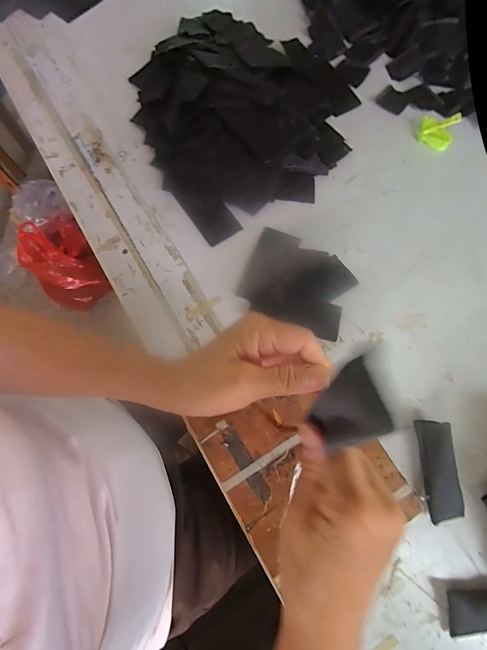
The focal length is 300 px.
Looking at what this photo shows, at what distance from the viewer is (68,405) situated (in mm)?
314

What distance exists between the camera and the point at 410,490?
1.093 ft

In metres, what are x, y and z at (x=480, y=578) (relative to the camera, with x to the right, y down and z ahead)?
(0.257, 0.274, 0.324)

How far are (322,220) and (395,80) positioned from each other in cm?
32.2

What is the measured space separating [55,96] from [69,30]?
16.1 centimetres

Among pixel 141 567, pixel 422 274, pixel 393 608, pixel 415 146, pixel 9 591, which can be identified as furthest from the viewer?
pixel 415 146

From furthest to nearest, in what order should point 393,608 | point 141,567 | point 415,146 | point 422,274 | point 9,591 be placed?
1. point 415,146
2. point 422,274
3. point 393,608
4. point 141,567
5. point 9,591

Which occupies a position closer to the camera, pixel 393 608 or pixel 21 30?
pixel 393 608

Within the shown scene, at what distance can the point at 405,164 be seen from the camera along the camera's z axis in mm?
476

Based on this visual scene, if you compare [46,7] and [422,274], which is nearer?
[422,274]

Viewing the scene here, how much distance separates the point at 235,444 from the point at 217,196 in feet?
1.086

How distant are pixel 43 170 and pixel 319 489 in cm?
175.1

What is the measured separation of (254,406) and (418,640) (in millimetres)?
285

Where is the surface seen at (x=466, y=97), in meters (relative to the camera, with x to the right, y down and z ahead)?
(0.373, -0.382, 0.501)

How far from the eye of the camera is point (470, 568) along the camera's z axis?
327mm

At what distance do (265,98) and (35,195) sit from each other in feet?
3.155

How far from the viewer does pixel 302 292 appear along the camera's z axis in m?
0.401

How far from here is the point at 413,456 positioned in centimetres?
35.3

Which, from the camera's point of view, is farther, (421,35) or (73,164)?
(421,35)

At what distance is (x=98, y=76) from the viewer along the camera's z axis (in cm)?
51.2

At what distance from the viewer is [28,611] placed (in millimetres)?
168

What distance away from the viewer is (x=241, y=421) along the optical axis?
13.68 inches

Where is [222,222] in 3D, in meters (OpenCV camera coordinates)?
(-0.030, -0.147, 0.427)
